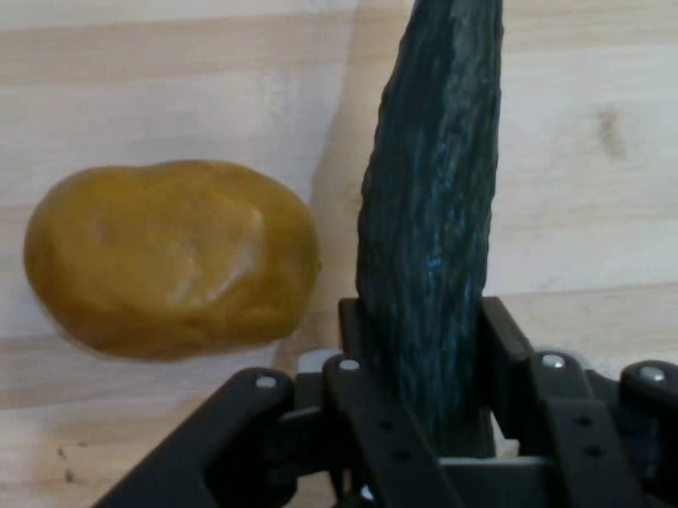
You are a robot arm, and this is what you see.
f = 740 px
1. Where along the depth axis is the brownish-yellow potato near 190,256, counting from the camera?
214 millimetres.
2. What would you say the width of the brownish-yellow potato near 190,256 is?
60 millimetres.
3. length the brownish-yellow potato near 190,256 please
90 millimetres.
